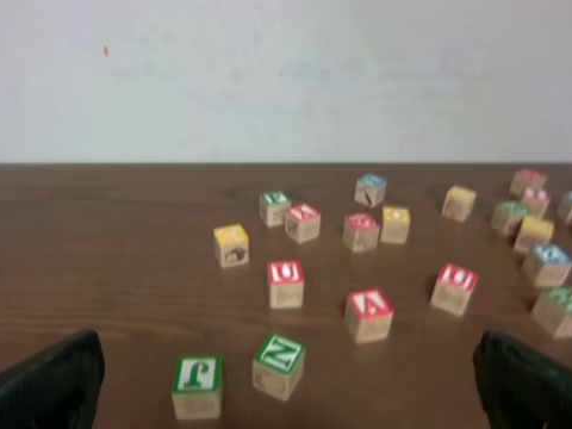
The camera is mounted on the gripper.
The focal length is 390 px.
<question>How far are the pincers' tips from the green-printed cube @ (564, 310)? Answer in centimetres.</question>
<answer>The straight-line distance between the gripper tips and the green-printed cube @ (564, 310) is 33cm.</answer>
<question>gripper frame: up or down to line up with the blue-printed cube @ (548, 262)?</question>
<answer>To aim directly at the blue-printed cube @ (548, 262), the end effector must shift, in its own frame, down.</answer>
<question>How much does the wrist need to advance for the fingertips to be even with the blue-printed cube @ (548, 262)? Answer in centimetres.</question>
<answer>The approach-axis offset between the TCP and the blue-printed cube @ (548, 262) is 25cm.</answer>
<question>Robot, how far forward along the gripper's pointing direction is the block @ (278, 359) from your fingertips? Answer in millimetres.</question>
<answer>The gripper's remaining advance to be level with the block @ (278, 359) is 129mm.</answer>
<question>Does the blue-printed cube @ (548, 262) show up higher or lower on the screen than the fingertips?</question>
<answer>The blue-printed cube @ (548, 262) is higher in the picture.</answer>
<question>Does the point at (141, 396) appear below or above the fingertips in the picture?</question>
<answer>The point at (141, 396) appears below the fingertips in the picture.</answer>
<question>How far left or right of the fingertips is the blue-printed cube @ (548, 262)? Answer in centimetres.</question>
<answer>The lateral offset of the blue-printed cube @ (548, 262) from the gripper fingertips is 26cm to the right.</answer>
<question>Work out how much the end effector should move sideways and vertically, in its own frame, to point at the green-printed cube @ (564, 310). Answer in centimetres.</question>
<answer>To line the gripper up with the green-printed cube @ (564, 310) in its own frame, it should move 23cm to the right and 14cm down.</answer>
